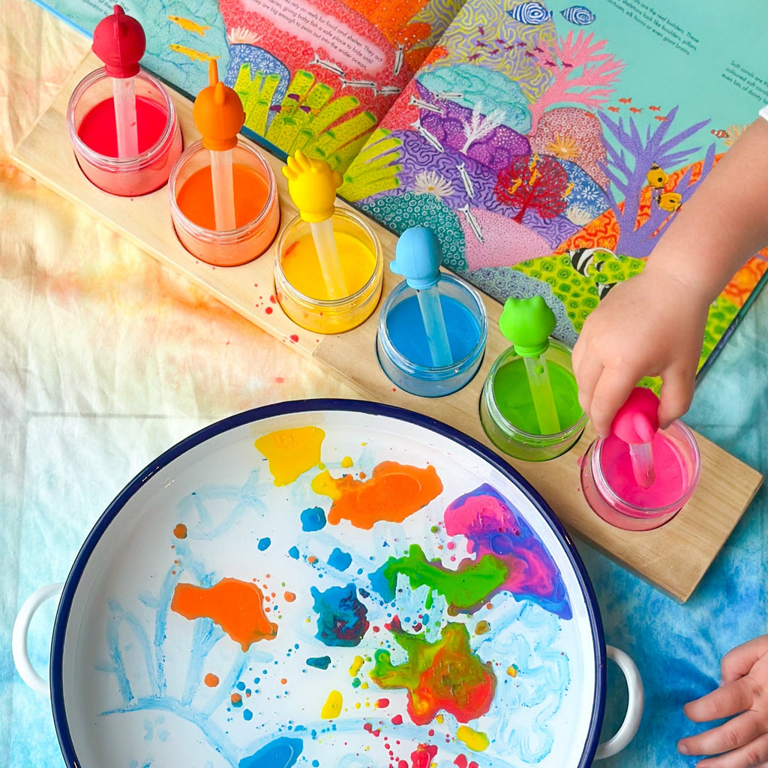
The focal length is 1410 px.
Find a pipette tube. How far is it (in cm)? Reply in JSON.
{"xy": [223, 190], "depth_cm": 74.9}
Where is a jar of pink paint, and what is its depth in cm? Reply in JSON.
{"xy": [635, 494], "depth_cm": 75.5}
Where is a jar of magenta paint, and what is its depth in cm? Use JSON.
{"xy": [103, 135], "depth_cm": 78.5}
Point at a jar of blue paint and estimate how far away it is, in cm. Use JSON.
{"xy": [413, 324], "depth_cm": 77.1}
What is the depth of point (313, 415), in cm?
76.5
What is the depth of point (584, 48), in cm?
81.7
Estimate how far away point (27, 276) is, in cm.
82.2
